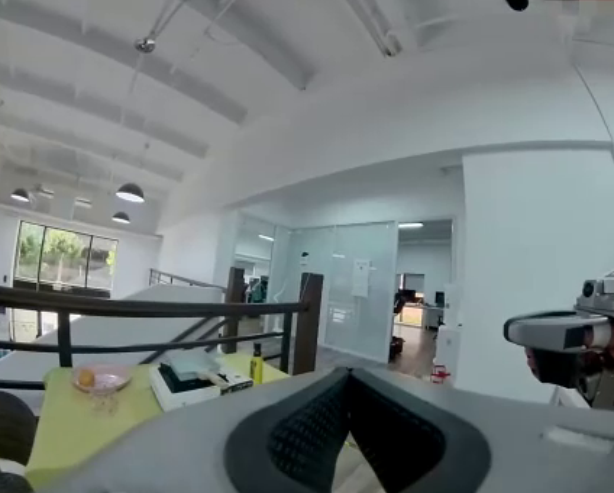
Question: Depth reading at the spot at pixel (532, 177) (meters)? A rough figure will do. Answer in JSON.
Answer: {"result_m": 0.9}

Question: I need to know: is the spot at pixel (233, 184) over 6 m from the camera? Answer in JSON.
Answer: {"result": false}

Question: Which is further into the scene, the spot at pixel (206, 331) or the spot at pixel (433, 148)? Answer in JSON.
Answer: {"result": "spot at pixel (206, 331)"}

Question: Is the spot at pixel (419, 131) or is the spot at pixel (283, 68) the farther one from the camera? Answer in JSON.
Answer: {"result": "spot at pixel (283, 68)"}

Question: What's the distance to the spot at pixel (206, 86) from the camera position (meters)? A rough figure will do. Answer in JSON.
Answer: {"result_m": 2.9}

